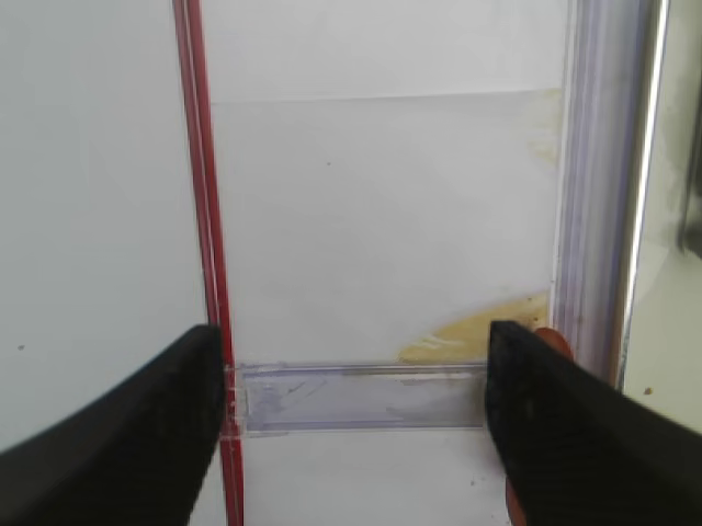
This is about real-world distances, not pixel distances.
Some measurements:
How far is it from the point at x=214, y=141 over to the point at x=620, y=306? 0.197 m
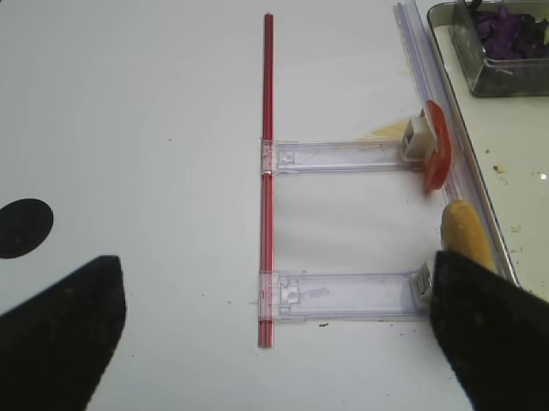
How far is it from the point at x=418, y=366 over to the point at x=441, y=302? 0.220 m
